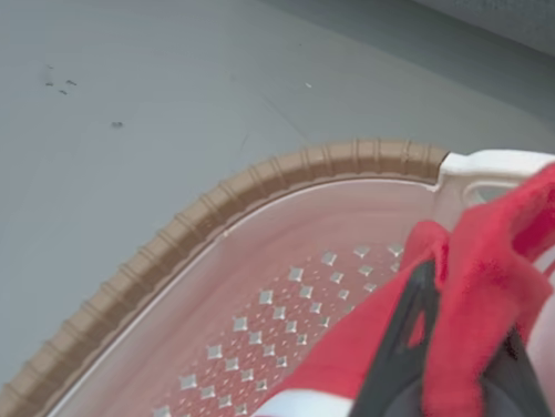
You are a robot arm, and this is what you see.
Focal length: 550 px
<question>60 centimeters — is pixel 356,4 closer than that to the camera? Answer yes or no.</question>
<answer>Yes.</answer>
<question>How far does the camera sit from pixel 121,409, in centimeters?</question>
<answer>16.2 centimeters.</answer>
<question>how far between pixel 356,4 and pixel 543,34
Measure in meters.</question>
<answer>0.163 meters.</answer>
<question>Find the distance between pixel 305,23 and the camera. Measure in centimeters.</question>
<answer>41.0 centimeters.</answer>
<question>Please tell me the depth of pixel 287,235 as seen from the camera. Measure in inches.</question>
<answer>6.8 inches.</answer>
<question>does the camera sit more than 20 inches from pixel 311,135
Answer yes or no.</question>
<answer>No.</answer>
